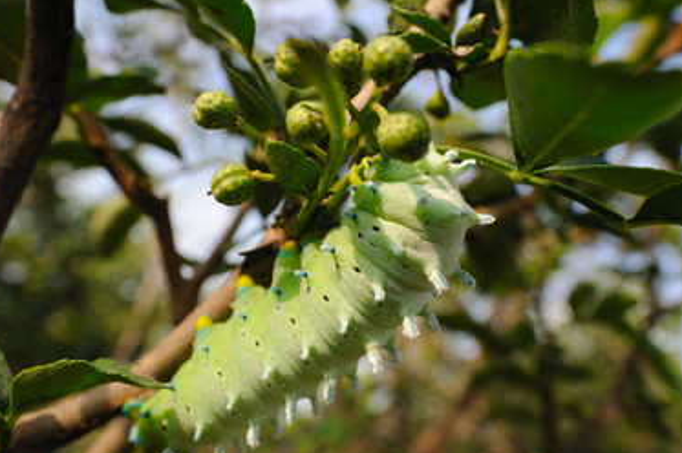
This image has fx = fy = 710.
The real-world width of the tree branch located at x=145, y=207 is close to 0.5cm.
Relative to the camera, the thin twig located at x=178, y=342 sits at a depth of 10.2cm.
